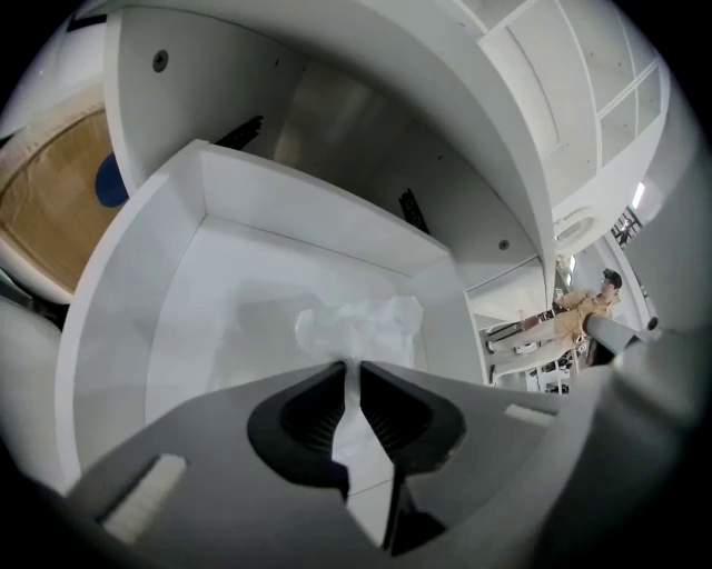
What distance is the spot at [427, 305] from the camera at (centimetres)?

24.6 cm

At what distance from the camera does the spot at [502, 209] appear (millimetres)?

189 mm

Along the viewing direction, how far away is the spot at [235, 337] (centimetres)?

12.1 cm

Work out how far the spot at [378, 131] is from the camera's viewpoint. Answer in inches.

17.2 in

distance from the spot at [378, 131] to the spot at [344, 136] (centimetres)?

11.5 cm

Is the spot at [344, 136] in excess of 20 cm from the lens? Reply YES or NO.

YES

